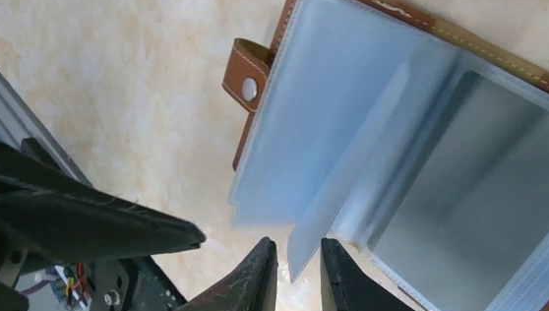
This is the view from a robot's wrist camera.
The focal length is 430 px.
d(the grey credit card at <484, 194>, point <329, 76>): 7.1 centimetres
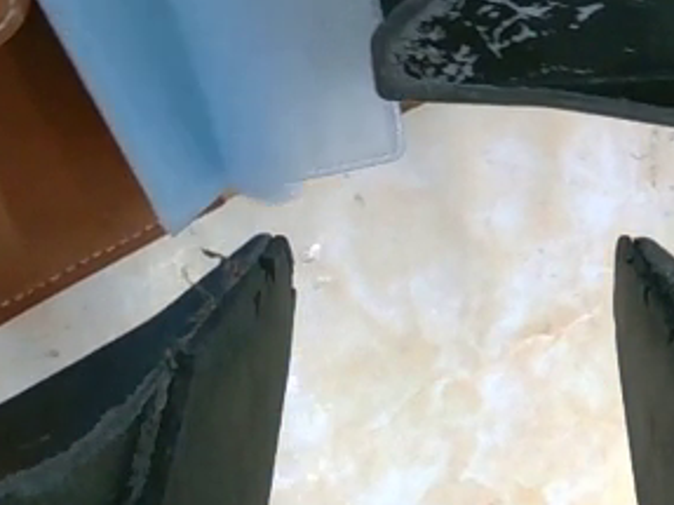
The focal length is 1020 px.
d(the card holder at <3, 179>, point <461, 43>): 8.1 centimetres
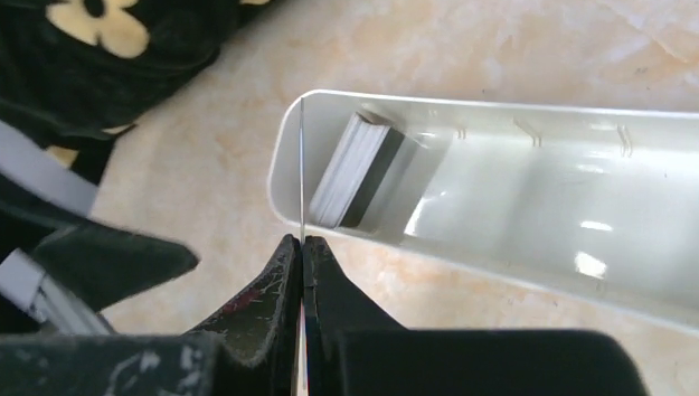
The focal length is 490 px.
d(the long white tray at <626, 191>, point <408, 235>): 15.2 centimetres
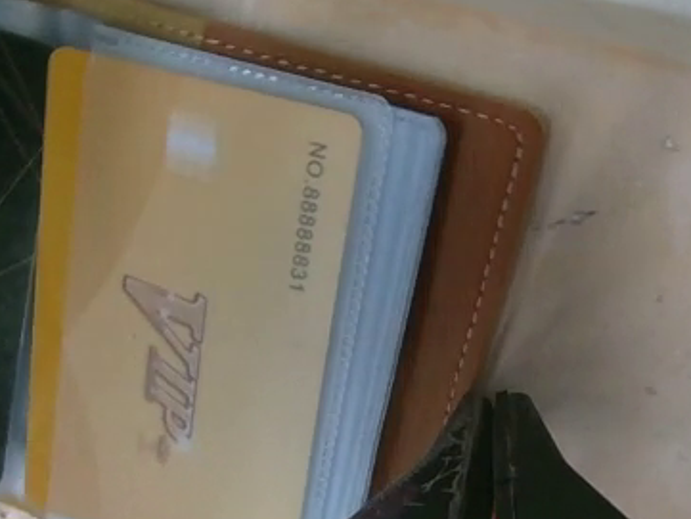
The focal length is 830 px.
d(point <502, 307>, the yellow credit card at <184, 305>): 5.4 centimetres
